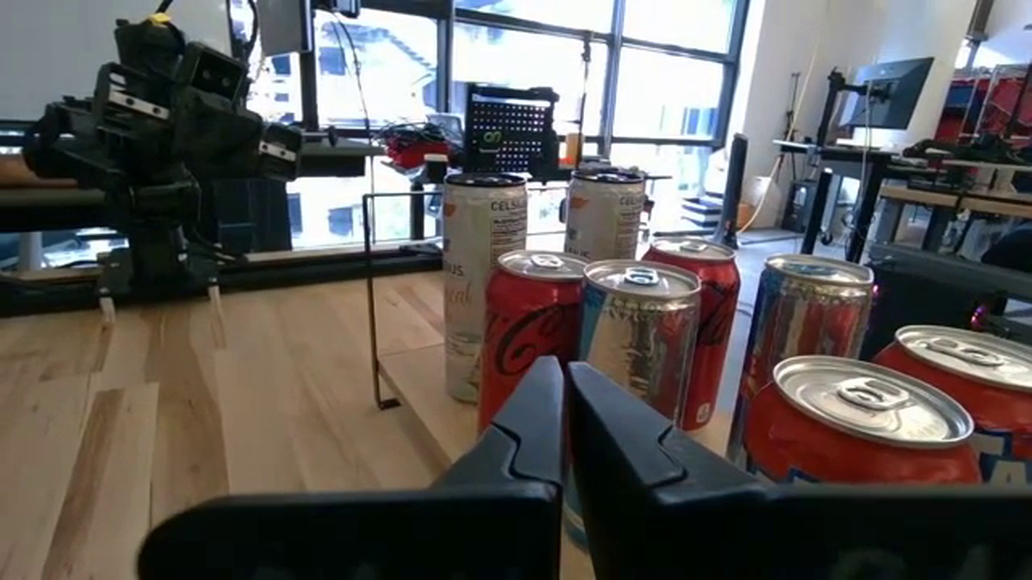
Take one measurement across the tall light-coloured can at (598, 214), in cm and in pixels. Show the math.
Physical size ≈ 5.2 cm
Opposite edges: (568, 213), (639, 217)
Size in pixels = √((639 - 568)² + (217 - 213)²) = 71 px
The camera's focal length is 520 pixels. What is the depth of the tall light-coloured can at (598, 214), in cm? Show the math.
Depth = focal length · physical size / size in pixels = 520 · 5.2 / 71 = 38.1 cm
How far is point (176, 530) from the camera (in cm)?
3.5
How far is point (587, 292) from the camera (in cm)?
22.4
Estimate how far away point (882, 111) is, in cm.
277.0
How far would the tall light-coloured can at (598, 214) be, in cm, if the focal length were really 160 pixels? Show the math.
Depth = focal length · physical size / size in pixels = 160 · 5.2 / 71 = 11.7 cm
